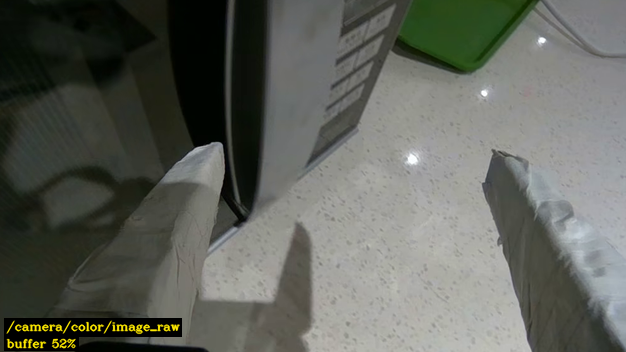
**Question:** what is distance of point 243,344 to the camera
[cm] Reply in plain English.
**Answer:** The picture puts point 243,344 at a depth of 26.6 cm.

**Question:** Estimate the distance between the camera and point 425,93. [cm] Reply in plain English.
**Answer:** The estimated depth of point 425,93 from the camera is 41.8 cm.

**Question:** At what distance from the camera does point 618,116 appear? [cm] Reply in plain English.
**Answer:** In camera coordinates, point 618,116 has a depth of 45.1 cm.

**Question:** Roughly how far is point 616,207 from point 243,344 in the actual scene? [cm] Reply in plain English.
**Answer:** Point 616,207 and point 243,344 are 36.7 cm apart.

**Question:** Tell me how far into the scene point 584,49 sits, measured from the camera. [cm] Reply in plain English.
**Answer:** The distance between the lens and point 584,49 is 50.8 cm.

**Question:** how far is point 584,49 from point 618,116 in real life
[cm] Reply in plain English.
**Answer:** The Euclidean distance from point 618,116 to point 584,49 measures 11.0 cm.

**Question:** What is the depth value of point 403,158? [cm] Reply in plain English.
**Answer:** Point 403,158 appears at a camera distance of 36.9 cm.

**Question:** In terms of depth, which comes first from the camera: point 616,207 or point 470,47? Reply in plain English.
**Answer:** When point 616,207 and point 470,47 are compared by distance to the camera, the closer is point 616,207.

